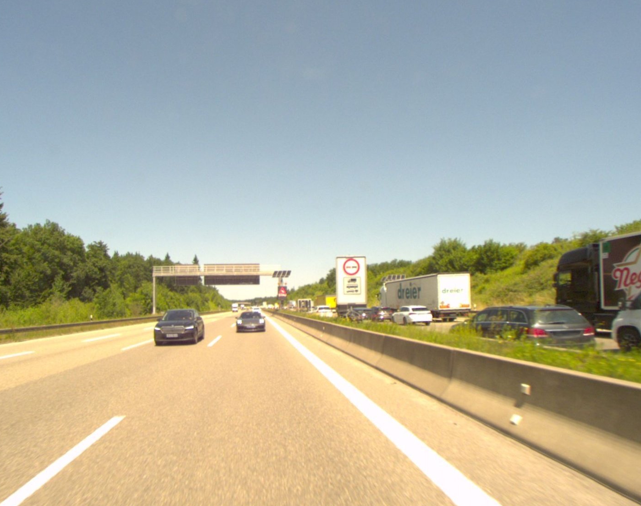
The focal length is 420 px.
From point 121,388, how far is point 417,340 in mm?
6777

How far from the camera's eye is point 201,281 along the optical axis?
221ft

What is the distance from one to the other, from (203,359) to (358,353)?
5083mm

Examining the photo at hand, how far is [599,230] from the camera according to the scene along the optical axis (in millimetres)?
41880

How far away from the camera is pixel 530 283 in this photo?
144ft

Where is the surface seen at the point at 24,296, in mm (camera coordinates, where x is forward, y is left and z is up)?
(66345, 52582, -7295)

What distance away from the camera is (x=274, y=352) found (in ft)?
47.8

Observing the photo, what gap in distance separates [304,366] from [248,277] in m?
55.8

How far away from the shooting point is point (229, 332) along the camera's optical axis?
25.6 metres

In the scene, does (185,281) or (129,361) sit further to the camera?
(185,281)

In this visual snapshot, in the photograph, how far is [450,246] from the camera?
7172cm

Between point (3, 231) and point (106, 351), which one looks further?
point (3, 231)

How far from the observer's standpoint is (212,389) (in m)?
8.09

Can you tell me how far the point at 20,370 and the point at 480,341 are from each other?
12376 millimetres

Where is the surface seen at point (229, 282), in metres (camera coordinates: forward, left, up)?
(68.26, 15.42, -4.99)

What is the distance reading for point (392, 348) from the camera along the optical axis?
9.26 meters

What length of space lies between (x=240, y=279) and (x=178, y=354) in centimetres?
5450

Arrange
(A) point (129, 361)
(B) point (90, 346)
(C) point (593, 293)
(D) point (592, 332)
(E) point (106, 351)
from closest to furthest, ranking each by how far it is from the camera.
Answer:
(D) point (592, 332), (A) point (129, 361), (E) point (106, 351), (B) point (90, 346), (C) point (593, 293)

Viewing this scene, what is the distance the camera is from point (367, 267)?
1799 cm

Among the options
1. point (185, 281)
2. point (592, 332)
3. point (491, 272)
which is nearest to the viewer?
point (592, 332)

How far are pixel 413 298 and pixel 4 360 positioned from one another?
33.4 m

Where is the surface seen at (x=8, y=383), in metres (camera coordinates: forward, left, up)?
(8.75, 7.58, -3.11)

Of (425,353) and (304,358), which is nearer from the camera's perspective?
(425,353)
